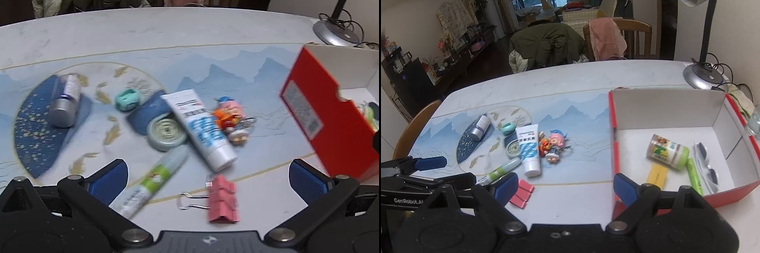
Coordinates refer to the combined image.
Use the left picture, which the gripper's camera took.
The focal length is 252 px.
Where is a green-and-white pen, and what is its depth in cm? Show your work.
Position in the image: (154, 180)
Opposite edges: (146, 174), (161, 189)
Span in pixels = √((161 - 146)² + (189 - 174)²) = 21 px
Actual span ≈ 2.3 cm
Depth = focal length · actual span / span in pixels = 252 · 2.3 / 21 = 27.6 cm
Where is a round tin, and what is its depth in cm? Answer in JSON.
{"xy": [166, 132], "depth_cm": 31.8}
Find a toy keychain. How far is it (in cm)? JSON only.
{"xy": [231, 118], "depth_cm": 33.3}
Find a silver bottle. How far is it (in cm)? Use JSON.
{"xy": [66, 101], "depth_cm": 29.1}
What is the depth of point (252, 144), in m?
0.348
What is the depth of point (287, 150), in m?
0.353
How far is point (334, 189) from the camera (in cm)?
8.2
